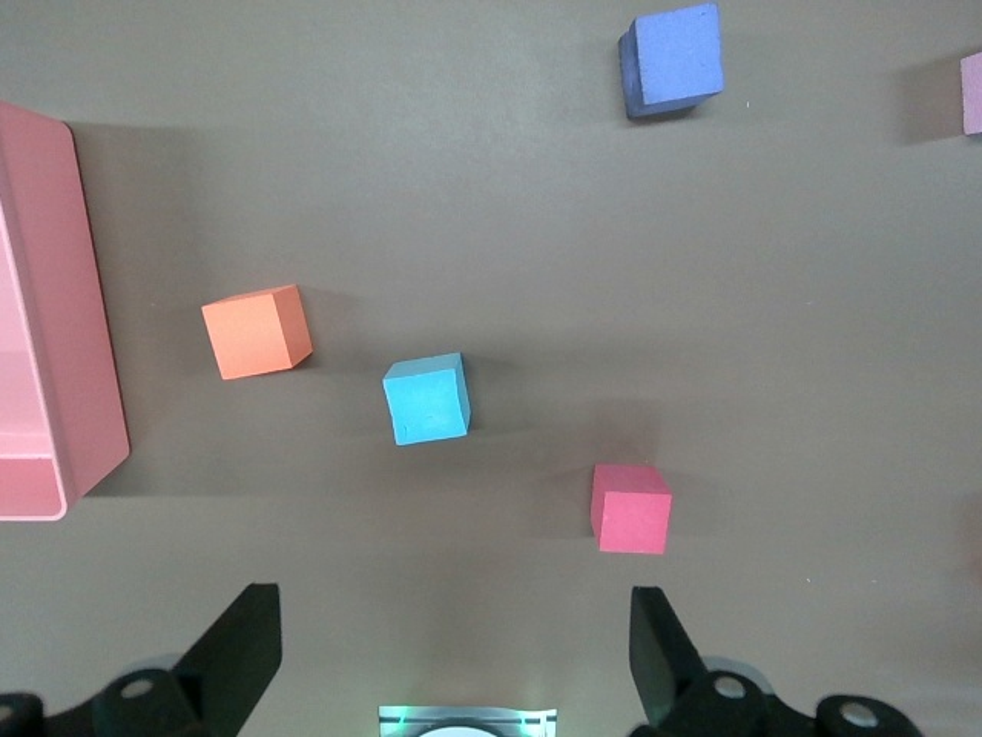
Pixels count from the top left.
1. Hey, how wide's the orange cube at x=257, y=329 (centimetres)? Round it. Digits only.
8
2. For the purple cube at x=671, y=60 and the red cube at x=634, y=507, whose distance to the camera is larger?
red cube
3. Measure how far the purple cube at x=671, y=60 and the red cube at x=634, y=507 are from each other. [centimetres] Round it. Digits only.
35
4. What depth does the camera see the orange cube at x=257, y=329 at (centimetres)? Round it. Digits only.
47
